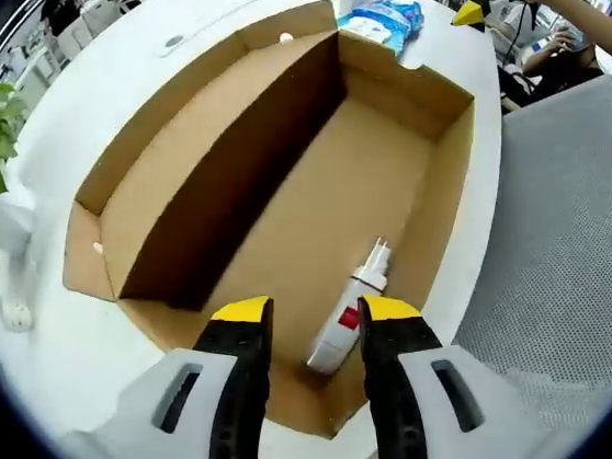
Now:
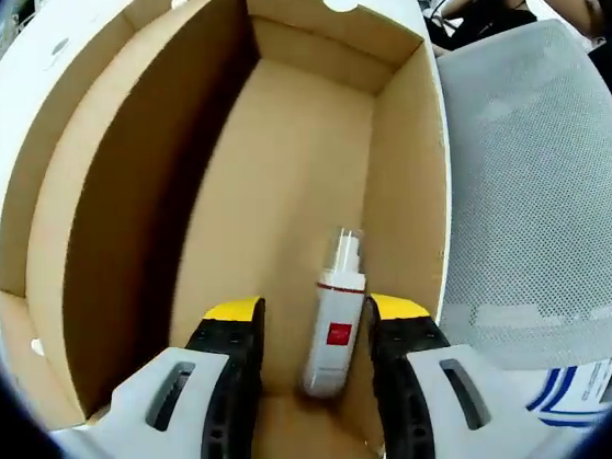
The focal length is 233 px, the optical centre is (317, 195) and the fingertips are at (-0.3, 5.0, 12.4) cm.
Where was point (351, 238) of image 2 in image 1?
[385, 247]
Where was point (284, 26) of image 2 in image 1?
[365, 74]
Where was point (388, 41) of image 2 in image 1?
[443, 97]
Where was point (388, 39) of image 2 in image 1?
[443, 96]
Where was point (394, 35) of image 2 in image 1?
[448, 93]
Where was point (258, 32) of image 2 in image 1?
[346, 75]
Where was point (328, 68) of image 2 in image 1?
[397, 113]
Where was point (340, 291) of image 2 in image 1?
[364, 285]
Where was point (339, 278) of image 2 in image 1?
[366, 275]
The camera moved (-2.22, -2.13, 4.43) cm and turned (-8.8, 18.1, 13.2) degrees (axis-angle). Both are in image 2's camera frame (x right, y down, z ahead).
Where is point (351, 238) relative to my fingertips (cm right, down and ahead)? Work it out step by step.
Match in image 1: (385, 247)
Lens distortion: too large to triangulate
Estimated depth ≈ 15.2 cm
Right of the camera = (x - centre x) · depth / focal length = (351 - 317) · 15.2 / 233 = 2.2 cm
Down from the camera = (y - centre y) · depth / focal length = (238 - 195) · 15.2 / 233 = 2.8 cm
From the fingertips = (right, down, depth) - fingertips = (2.2, 2.8, 15.2) - (-0.3, 5.0, 12.4) = (2.5, -2.2, 2.8) cm
Between the fingers? no
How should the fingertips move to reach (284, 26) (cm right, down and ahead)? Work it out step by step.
Match in image 1: (365, 74)
Lens distortion: too large to triangulate
Estimated depth ≈ 15.3 cm
Right of the camera ≈ -2.7 cm
Down from the camera ≈ -13.9 cm
From the fingertips = (right, down, depth) - fingertips = (-2.7, -13.9, 15.3) - (-0.3, 5.0, 12.4) = (-2.4, -18.9, 2.9) cm
Between the fingers? no
